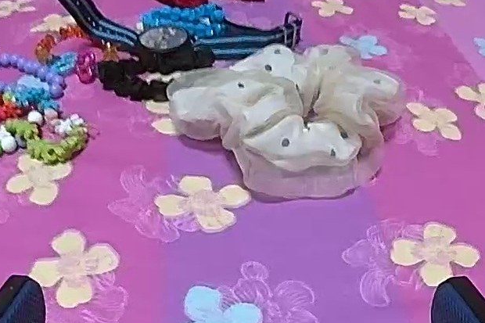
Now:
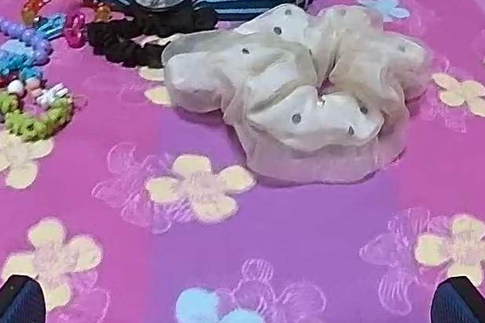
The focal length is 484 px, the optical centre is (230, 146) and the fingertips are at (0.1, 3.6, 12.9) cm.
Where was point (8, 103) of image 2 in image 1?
[29, 131]
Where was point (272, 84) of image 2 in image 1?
[264, 113]
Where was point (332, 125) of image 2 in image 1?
[317, 148]
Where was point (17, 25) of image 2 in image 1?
[32, 62]
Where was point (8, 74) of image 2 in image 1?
[28, 106]
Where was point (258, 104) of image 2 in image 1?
[252, 131]
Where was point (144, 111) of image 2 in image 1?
[151, 139]
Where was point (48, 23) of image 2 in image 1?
[61, 61]
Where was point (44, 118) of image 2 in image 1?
[63, 144]
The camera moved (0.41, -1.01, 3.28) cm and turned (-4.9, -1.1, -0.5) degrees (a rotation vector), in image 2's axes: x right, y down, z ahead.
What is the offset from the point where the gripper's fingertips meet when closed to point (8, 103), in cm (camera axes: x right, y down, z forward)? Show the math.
Same point in image 1: (29, 131)
Lens distortion: too large to triangulate
Estimated depth: about 22.7 cm
Right of the camera: about -11.3 cm
Down from the camera: about -2.2 cm
Offset = (right, down, depth) - fingertips = (-11.3, -2.2, 22.7) - (0.1, 3.6, 12.9) = (-11.4, -5.8, 9.8) cm
Between the fingers? no
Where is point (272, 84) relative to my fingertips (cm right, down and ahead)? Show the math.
Same point in image 1: (264, 113)
Lens distortion: too large to triangulate
Estimated depth: about 20.7 cm
Right of the camera = (x - centre x) * depth / focal length = (272 - 230) * 20.7 / 484 = 1.8 cm
Down from the camera = (y - centre y) * depth / focal length = (84 - 146) * 20.7 / 484 = -2.7 cm
Offset = (right, down, depth) - fingertips = (1.8, -2.7, 20.7) - (0.1, 3.6, 12.9) = (1.7, -6.3, 7.8) cm
Between the fingers? no
